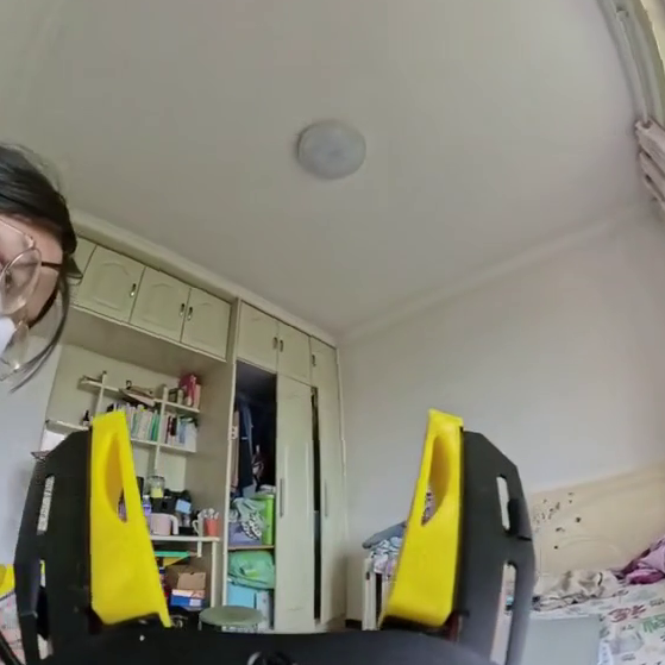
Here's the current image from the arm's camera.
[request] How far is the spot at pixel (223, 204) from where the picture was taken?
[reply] 2.47 metres
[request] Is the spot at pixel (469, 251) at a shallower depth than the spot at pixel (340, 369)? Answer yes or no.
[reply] yes
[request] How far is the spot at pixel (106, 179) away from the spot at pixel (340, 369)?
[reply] 3.13 metres
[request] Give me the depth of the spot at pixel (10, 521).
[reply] 1.31 metres
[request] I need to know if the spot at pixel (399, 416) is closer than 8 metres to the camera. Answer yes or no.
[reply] yes
